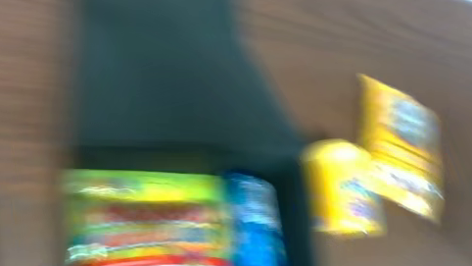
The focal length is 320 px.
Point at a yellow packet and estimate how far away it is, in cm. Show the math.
Pixel: (348, 215)
Edge pixels: (334, 139), (350, 234)
Size in the image = √((350 - 334)² + (234 - 139)²) = 96 px
True size ≈ 9.7 cm
Depth = focal length × true size / size in the image = 320 × 9.7 / 96 = 32.3 cm
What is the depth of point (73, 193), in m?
0.263
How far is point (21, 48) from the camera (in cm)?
28.9
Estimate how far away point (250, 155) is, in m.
0.276
